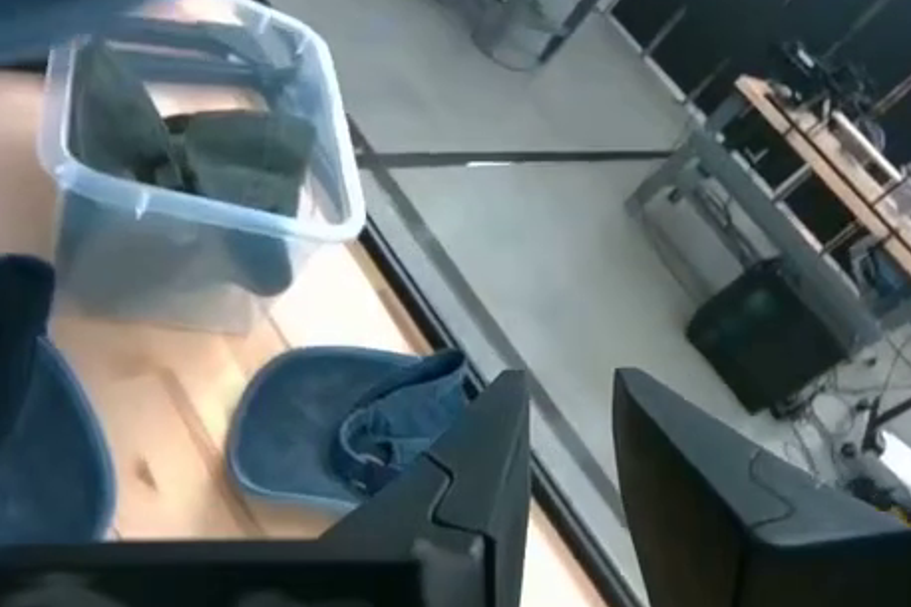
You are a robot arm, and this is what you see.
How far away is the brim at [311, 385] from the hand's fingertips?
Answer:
Looks like 42.5 centimetres.
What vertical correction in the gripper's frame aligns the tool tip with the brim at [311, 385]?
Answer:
You'd move 18.5 centimetres down.
